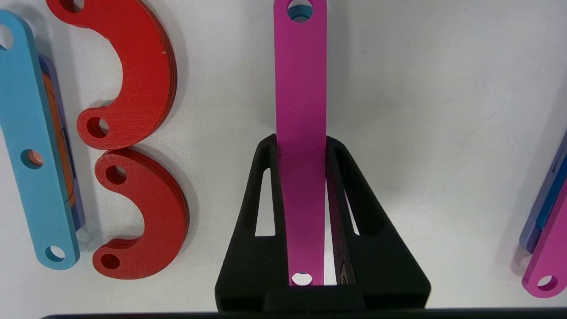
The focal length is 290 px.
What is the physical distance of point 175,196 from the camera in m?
0.14

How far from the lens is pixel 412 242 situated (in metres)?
0.15

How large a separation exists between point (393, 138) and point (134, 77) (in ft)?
0.39

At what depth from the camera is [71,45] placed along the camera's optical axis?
122mm

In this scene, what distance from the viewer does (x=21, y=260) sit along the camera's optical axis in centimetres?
15.6

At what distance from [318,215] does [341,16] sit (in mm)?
83

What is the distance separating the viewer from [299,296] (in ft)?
0.20

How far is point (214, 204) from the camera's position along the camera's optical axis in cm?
14.5

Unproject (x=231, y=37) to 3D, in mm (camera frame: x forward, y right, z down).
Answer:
(120, -21, -51)

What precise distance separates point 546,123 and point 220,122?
0.15 meters

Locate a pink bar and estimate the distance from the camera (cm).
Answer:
(300, 88), 10.5 cm

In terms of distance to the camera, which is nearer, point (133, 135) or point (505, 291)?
point (133, 135)

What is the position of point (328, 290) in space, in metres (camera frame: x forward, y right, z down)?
(0.061, 0.010, 0.029)

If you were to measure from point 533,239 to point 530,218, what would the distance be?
0.036 ft

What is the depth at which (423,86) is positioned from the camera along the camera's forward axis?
0.13 m

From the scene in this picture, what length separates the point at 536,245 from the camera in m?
0.14

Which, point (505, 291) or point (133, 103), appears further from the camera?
point (505, 291)
